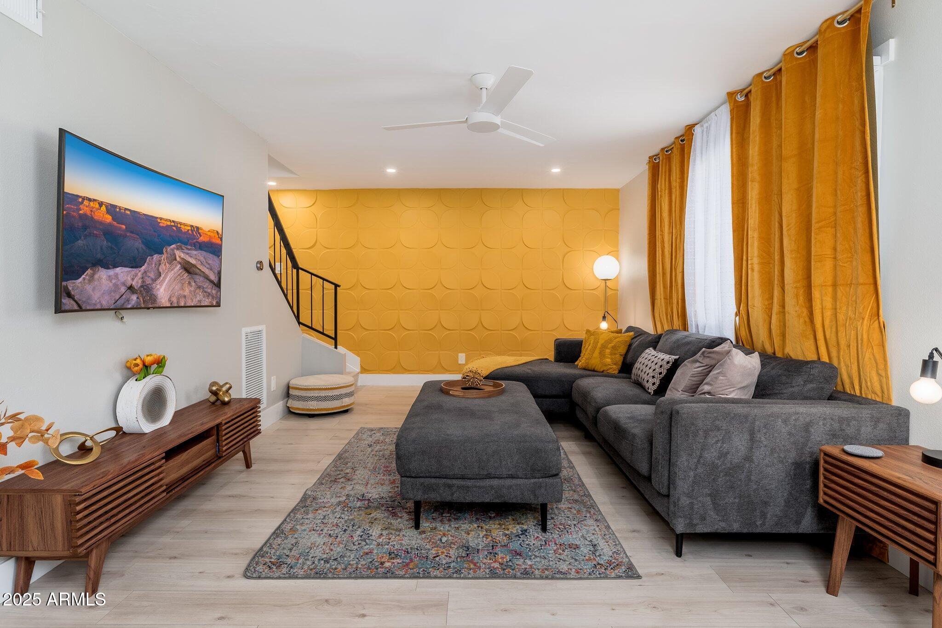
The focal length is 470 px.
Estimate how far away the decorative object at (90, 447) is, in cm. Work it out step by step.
Edges: (49, 449), (122, 427)
Physical span ~ 33.5 cm
Span in the image = sqrt((122 - 49)**2 + (449 - 427)**2) = 76 px
Depth = focal length * physical span / span in the image = 470 * 33.5 / 76 = 207.2 cm
